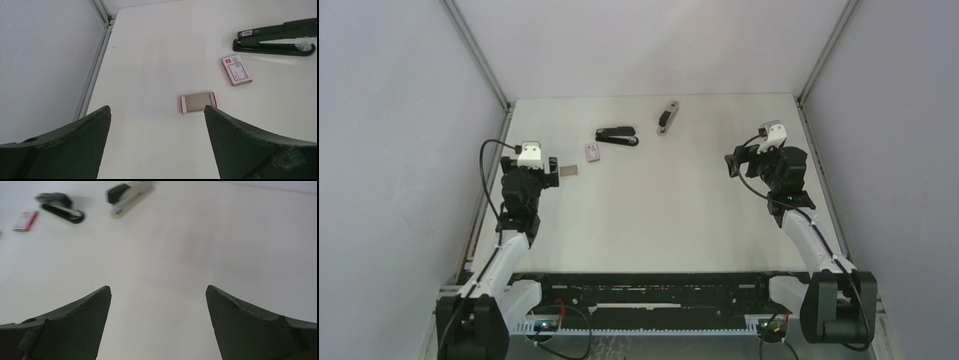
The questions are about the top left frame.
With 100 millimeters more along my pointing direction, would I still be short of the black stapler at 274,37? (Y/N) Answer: Y.
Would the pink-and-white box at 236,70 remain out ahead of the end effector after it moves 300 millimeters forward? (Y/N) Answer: N.
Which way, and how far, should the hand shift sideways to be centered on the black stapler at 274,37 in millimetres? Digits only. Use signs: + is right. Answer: 238
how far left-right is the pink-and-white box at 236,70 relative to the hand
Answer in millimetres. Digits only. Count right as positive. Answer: 164
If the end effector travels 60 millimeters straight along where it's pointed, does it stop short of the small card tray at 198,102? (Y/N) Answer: Y.
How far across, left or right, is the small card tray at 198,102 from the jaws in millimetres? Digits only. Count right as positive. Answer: 81
